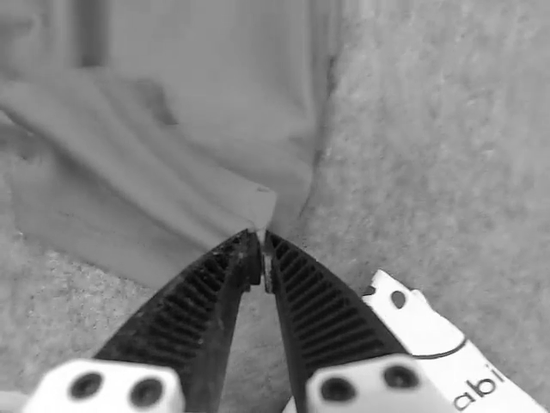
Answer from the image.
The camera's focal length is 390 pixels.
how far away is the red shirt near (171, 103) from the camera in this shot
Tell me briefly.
The estimated depth of the red shirt near (171, 103) from the camera is 19.6 centimetres.
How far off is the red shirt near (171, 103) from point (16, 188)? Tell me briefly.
distance from point (16, 188) to the red shirt near (171, 103) is roughly 8.3 centimetres
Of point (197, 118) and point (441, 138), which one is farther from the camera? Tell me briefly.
Checking point (441, 138) against point (197, 118), the farther from the camera turns out to be point (441, 138).
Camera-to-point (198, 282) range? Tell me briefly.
In this image, the depth of point (198, 282) is roughly 10.8 centimetres.
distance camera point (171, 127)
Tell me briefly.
From where the picture was taken, point (171, 127) is about 19.3 centimetres away.
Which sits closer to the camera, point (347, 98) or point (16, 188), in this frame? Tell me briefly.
Between point (347, 98) and point (16, 188), the one closer to the camera is point (16, 188).
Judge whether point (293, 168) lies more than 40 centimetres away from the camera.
no
